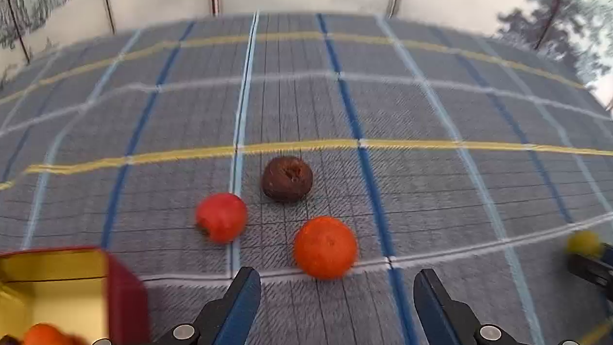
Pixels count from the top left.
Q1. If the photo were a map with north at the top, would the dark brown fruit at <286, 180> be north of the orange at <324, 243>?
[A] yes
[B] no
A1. A

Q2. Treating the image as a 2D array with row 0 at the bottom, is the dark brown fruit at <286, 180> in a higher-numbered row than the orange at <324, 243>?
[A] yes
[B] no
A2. A

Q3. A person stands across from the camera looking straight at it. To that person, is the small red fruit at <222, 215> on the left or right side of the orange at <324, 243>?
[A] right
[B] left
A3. A

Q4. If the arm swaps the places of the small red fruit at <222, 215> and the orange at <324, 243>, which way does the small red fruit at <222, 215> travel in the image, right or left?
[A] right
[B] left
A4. A

